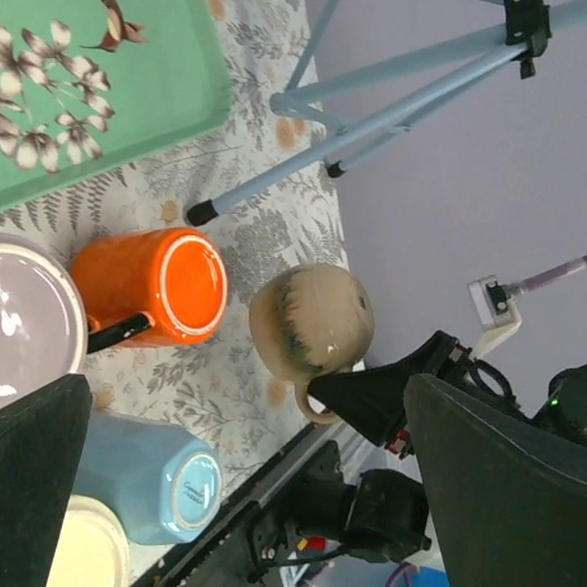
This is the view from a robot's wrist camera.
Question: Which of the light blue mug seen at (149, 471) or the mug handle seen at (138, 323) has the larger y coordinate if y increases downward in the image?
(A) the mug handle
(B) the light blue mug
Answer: B

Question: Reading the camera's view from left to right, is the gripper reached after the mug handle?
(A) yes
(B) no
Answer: A

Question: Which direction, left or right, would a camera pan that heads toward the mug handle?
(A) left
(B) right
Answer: A

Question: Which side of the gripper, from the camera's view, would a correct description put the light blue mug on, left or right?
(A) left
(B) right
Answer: A

